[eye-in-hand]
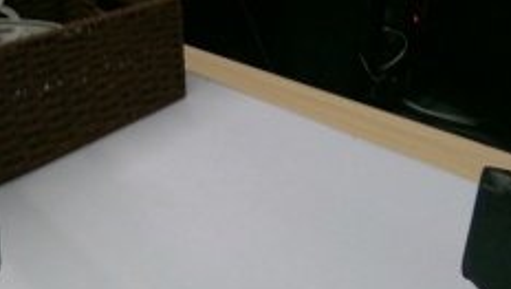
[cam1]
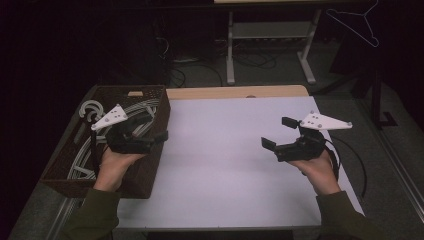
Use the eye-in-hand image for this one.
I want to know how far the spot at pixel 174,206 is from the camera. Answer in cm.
The camera's distance to the spot at pixel 174,206 comes out to 38.5 cm.
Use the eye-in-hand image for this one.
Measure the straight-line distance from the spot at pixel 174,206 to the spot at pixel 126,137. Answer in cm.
The actual distance between the spot at pixel 174,206 and the spot at pixel 126,137 is close to 11.9 cm.
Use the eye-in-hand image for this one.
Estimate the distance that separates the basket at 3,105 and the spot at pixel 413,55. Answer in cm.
The actual distance between the basket at 3,105 and the spot at pixel 413,55 is close to 148.7 cm.
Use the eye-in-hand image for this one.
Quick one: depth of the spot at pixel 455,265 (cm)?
Looking through the camera, the spot at pixel 455,265 is about 34.1 cm away.
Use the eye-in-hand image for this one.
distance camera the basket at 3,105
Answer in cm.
Measured from the camera, the basket at 3,105 is 37.6 cm away.
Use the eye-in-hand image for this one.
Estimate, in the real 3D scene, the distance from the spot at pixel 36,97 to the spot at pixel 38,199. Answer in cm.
The spot at pixel 36,97 and the spot at pixel 38,199 are 8.9 cm apart.
